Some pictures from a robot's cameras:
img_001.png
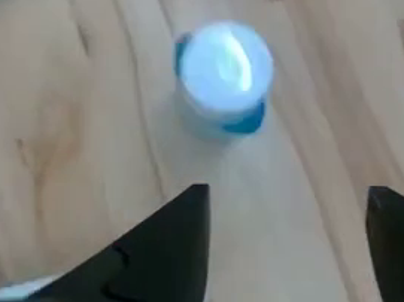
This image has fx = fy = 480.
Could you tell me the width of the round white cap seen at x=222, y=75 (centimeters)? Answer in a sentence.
For the round white cap seen at x=222, y=75, the width is 2.2 cm.
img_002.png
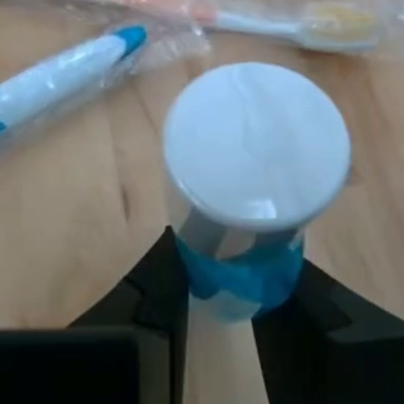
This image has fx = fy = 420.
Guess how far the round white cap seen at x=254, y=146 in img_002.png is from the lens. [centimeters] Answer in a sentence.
The round white cap seen at x=254, y=146 in img_002.png lies at roughly 5.5 cm from the camera.
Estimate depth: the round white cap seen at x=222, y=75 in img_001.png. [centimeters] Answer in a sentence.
The round white cap seen at x=222, y=75 in img_001.png sits 11.6 cm from the camera.
